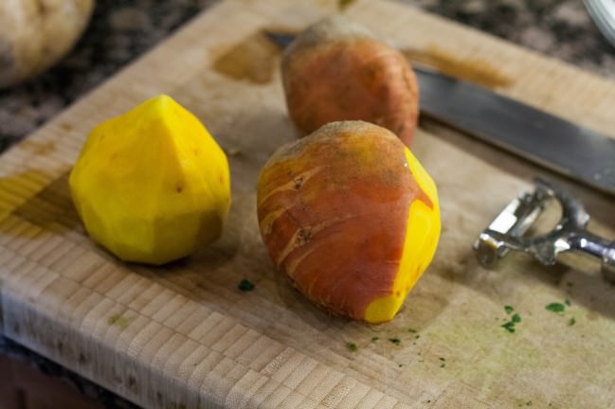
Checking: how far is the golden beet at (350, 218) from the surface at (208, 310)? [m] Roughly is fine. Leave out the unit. 0.08
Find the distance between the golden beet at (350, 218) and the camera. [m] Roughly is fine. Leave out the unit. 0.61
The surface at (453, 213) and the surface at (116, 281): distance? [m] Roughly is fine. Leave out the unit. 0.16
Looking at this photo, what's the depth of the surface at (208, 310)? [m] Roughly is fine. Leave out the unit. 0.65
